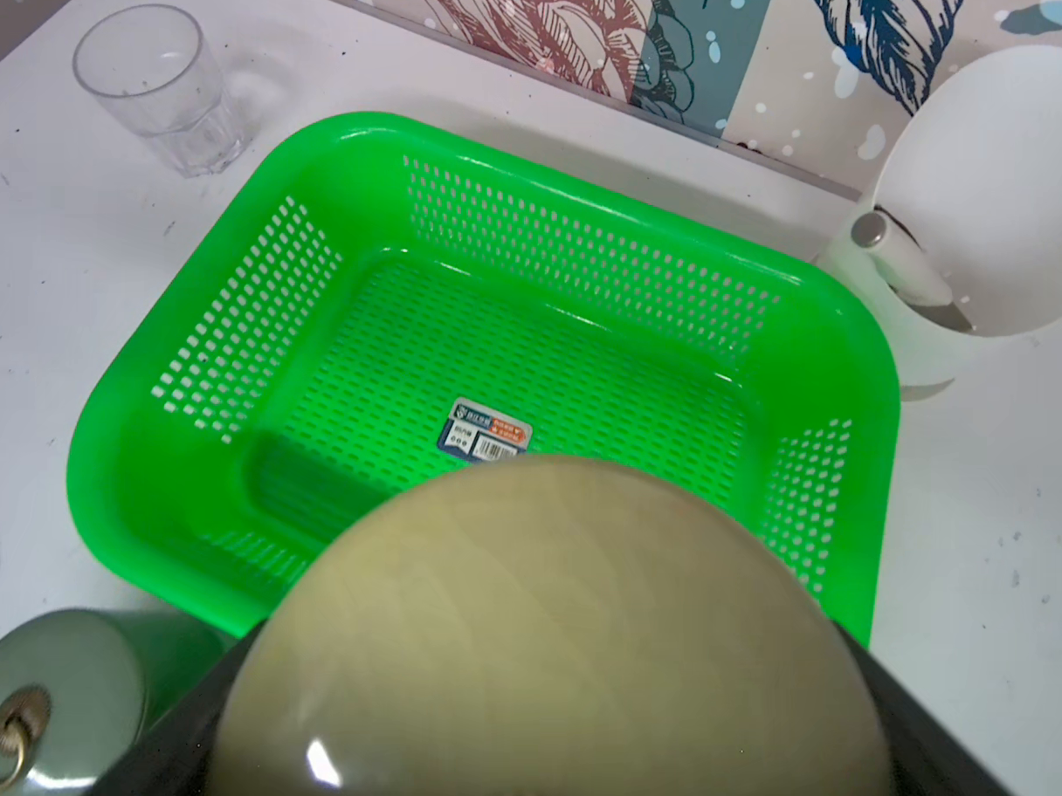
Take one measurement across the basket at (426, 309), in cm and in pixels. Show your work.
Real size ≈ 40.1 cm
Edges: (107, 370), (896, 381)
Size in pixels = √((896 − 107)² + (381 − 370)²) = 789 px
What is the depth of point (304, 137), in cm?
36.0
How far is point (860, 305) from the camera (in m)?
0.33
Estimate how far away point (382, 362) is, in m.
0.40
